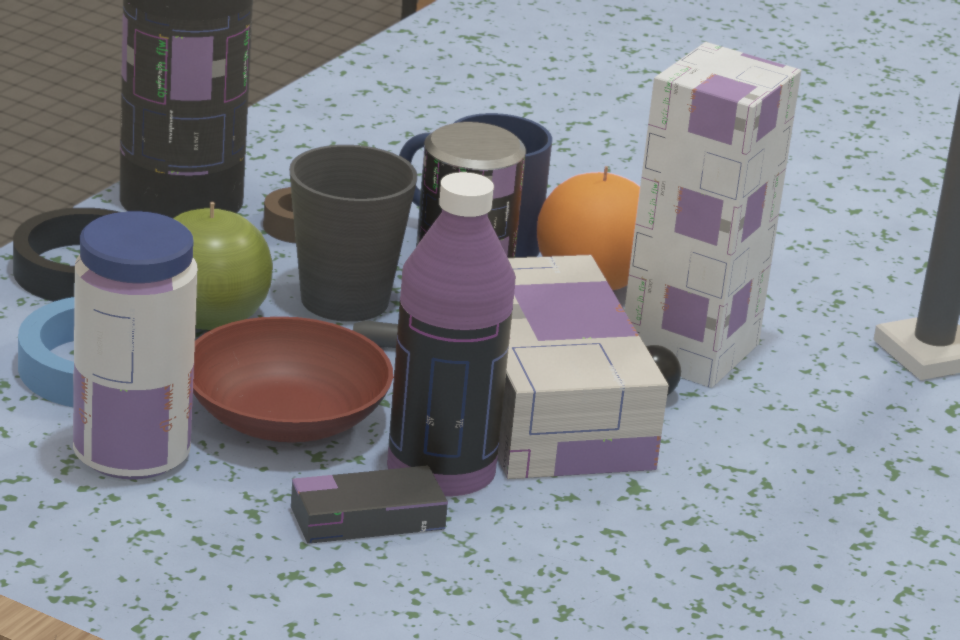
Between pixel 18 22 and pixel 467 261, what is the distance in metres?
2.665

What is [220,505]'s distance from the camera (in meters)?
1.524

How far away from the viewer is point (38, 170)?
3586 mm

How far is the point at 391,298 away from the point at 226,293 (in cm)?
14.2

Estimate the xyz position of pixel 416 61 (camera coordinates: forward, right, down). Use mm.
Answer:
(2116, -51, -208)

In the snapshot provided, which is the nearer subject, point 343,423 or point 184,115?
point 343,423

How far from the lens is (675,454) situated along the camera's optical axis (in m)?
1.617

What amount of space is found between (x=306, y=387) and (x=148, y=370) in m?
0.164

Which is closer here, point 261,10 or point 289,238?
point 289,238

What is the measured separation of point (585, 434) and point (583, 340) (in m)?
0.066

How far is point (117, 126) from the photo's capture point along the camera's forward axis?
12.237 ft

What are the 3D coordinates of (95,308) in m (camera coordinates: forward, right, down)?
(1.485, -0.218, -0.007)

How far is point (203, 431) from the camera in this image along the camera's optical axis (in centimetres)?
159.3

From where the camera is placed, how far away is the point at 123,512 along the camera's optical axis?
59.40 inches

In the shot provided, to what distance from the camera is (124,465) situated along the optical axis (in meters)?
1.528

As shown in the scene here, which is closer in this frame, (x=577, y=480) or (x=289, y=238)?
(x=577, y=480)

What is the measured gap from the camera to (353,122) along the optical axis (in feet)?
6.571
